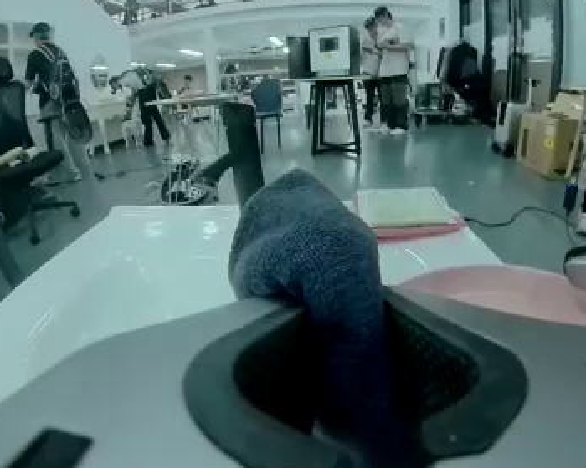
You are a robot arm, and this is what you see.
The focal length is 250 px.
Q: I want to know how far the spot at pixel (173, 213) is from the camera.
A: 0.449 m
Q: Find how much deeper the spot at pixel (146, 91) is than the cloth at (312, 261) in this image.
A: 2.728 m
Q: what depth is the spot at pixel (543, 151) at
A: 1.375 m
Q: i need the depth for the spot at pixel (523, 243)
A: 0.914 m
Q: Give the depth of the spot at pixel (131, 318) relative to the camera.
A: 0.273 m
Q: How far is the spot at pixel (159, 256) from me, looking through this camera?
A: 0.356 m
